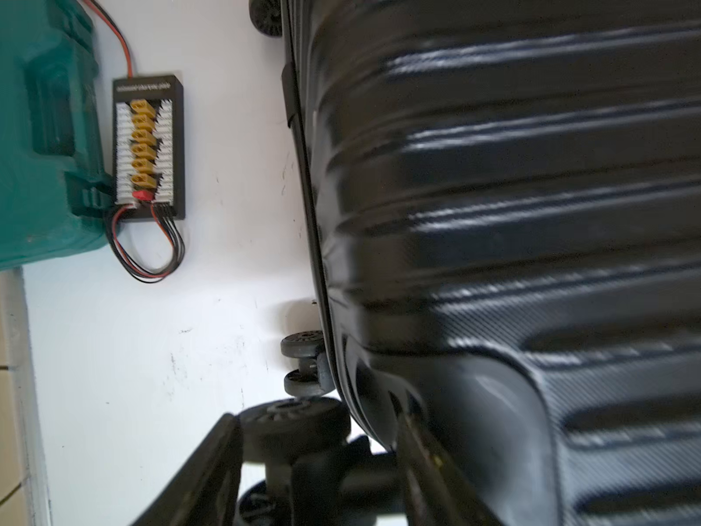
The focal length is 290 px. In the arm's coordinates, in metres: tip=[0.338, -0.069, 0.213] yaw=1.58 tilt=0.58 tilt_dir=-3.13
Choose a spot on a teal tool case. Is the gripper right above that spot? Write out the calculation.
Teal tool case: at (7, 183)
Spot straight below the gripper: (321, 411)
Offset right in the image ≈ -0.278 m
Offset up in the image ≈ 0.135 m
Image right, in the arm's axes = (cos(yaw), sin(yaw)) = (cos(1.58), sin(1.58)) = (-0.009, 1.000)
Image up, in the arm's axes = (-sin(yaw), cos(yaw)) = (-1.000, -0.009)
Move = offset right × image right + offset up × image up = -0.278 × (-0.009, 1.000) + 0.135 × (-1.000, -0.009) = (-0.132, -0.279) m
Target = tip + move = (0.338, -0.069) + (-0.132, -0.279) = (0.206, -0.348) m
Distance to move = √((-0.132)² + (-0.279)²) = 0.309 m
Lined up (within 0.02 m)? 0.309 ≥ 0.02, so no
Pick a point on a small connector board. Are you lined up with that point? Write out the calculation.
Small connector board: at (147, 97)
Spot straight below the gripper: (321, 411)
Offset right in the image ≈ -0.177 m
Offset up in the image ≈ 0.230 m
Image right, in the arm's axes = (cos(yaw), sin(yaw)) = (cos(1.58), sin(1.58)) = (-0.009, 1.000)
Image up, in the arm's axes = (-sin(yaw), cos(yaw)) = (-1.000, -0.009)
Move = offset right × image right + offset up × image up = -0.177 × (-0.009, 1.000) + 0.230 × (-1.000, -0.009) = (-0.228, -0.179) m
Target = tip + move = (0.338, -0.069) + (-0.228, -0.179) = (0.110, -0.248) m
Distance to move = √((-0.228)² + (-0.179)²) = 0.290 m
Lined up (within 0.02 m)? 0.290 ≥ 0.02, so no
